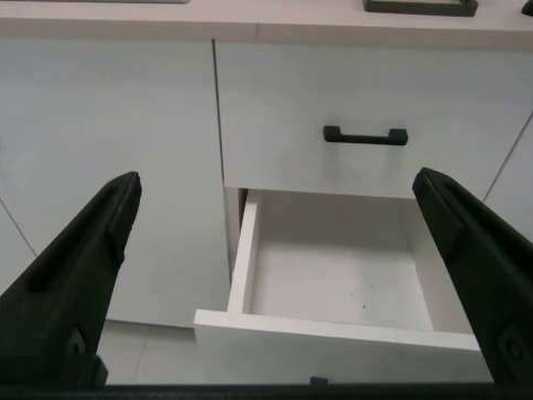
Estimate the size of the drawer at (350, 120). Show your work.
Actual size ≈ 36.2 cm
Edges: (221, 117), (522, 126)
Size in pixels = sqrt((522 - 221)^2 + (126 - 117)^2) = 301 px
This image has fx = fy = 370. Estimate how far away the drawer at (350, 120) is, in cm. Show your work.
Depth = focal length * actual size / size in pixels = 370 * 36.2 / 301 = 44.5 cm
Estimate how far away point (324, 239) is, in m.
0.680
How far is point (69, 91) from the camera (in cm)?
45.6
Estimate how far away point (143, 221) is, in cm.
59.7
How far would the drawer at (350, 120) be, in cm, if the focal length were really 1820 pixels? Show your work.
Depth = focal length * actual size / size in pixels = 1820 * 36.2 / 301 = 218.9 cm
